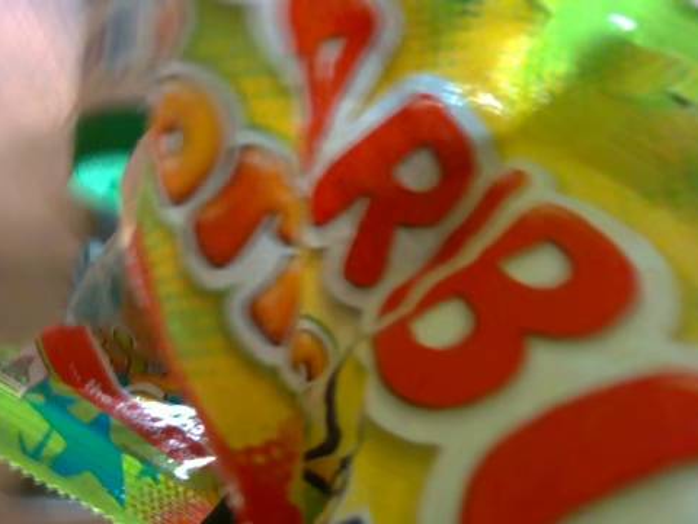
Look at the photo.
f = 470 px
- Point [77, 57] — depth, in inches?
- It's 9.8 in away.
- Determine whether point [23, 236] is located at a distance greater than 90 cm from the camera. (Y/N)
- N
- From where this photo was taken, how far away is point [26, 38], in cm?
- I'd say 23.4 cm.
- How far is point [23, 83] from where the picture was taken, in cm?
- Approximately 27.3 cm.
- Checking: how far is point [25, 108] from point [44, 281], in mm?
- They're about 582 mm apart.
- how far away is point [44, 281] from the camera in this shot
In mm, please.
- Its depth is about 776 mm.
